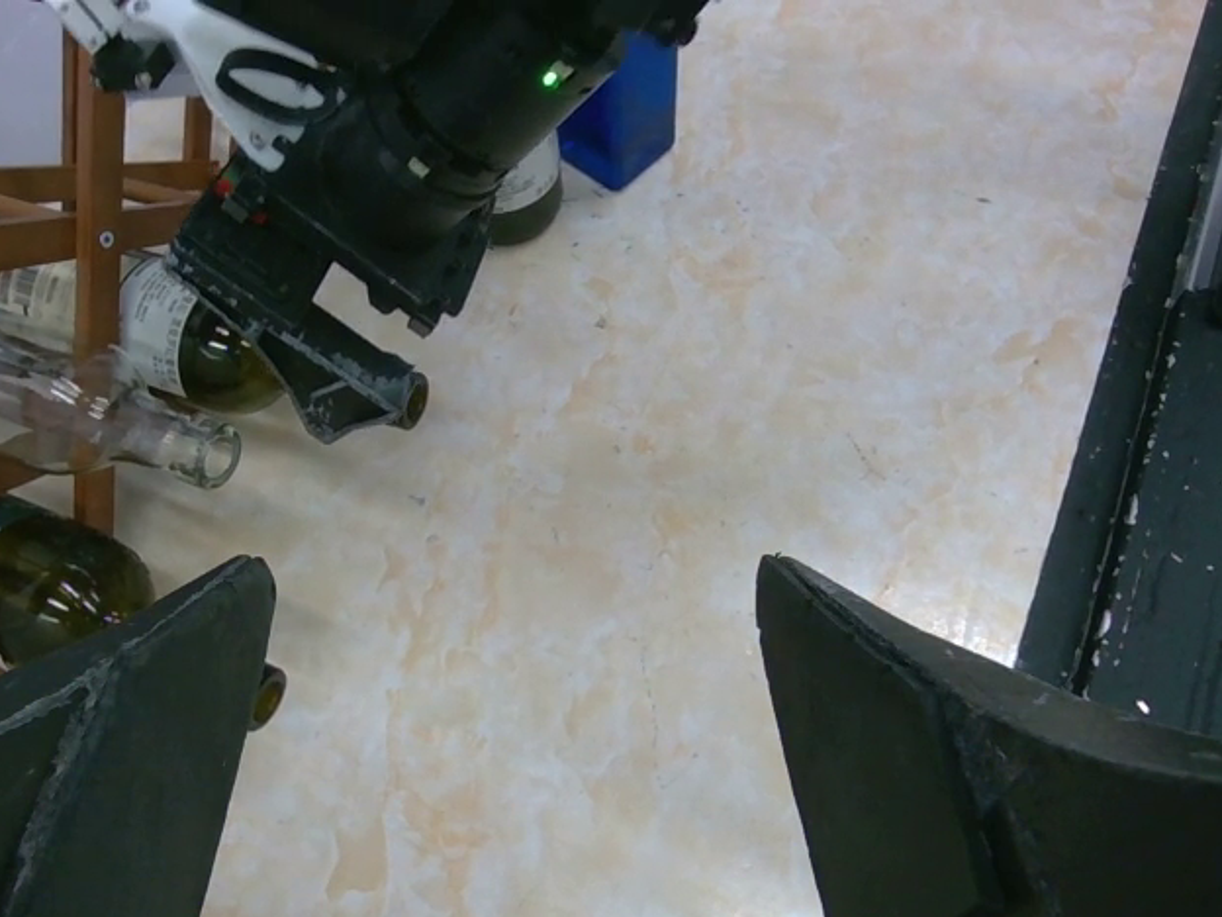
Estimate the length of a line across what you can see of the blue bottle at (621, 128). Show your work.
Physical span ~ 8.7 cm
Opposite edges: (587, 173), (676, 58)
Span in the image = sqrt((676 - 587)**2 + (173 - 58)**2) = 145 px
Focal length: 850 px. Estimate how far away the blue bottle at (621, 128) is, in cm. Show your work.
Distance = focal length * physical span / span in the image = 850 * 8.7 / 145 = 51.0 cm
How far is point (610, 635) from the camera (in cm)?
43.5
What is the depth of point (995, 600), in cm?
41.4
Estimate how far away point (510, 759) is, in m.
0.417
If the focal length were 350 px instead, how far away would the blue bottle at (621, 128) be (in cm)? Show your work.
Distance = focal length * physical span / span in the image = 350 * 8.7 / 145 = 21.0 cm
